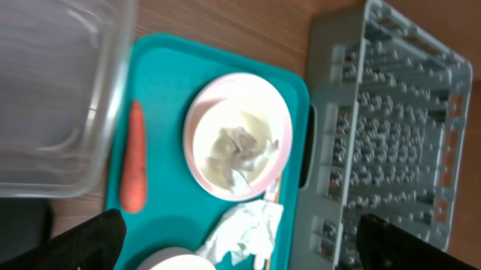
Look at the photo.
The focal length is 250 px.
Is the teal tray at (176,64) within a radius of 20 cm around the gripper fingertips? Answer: No.
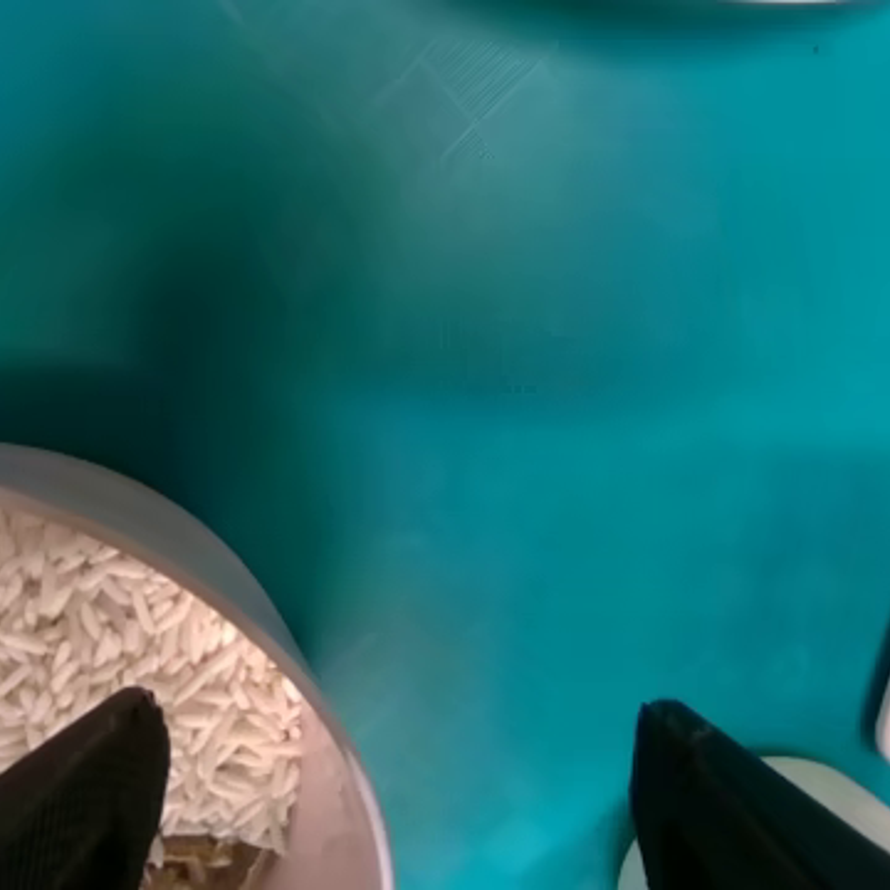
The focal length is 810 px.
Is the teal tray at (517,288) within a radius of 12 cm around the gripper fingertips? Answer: Yes.
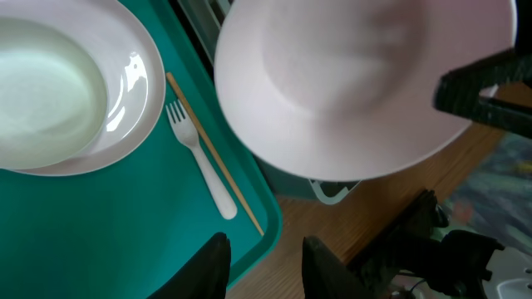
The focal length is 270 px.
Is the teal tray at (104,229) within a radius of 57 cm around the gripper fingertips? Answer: Yes.
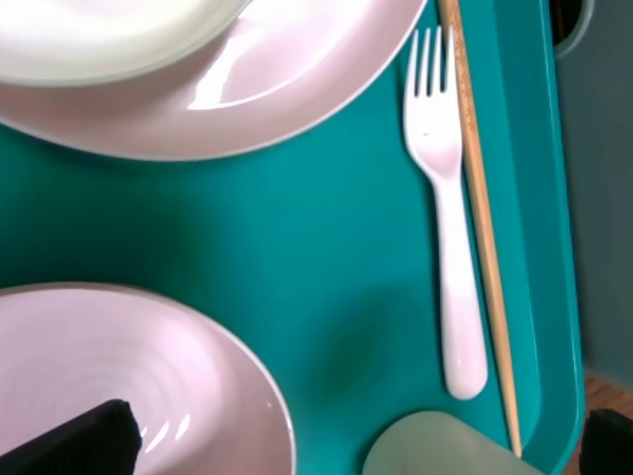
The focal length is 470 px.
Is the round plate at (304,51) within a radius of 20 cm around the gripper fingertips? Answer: Yes.
